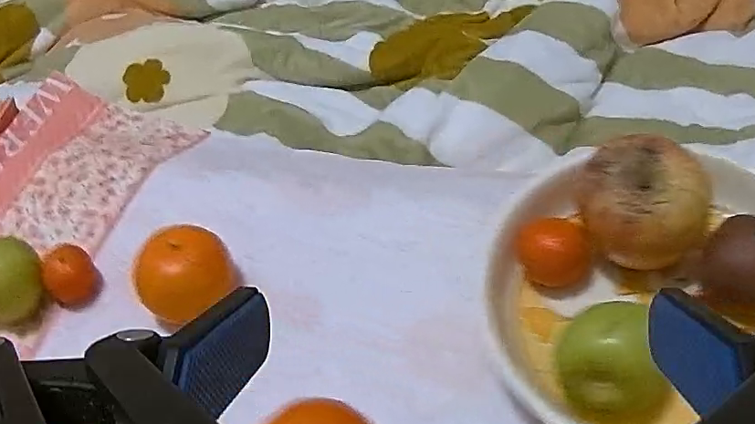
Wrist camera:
To get the mottled apple centred in the shot as soon as possible, should the camera turn right or left?
Right.
Suppose the image is cut down the middle and the two halves trade places. Would the mottled apple then sit in the left-hand half?
Yes.
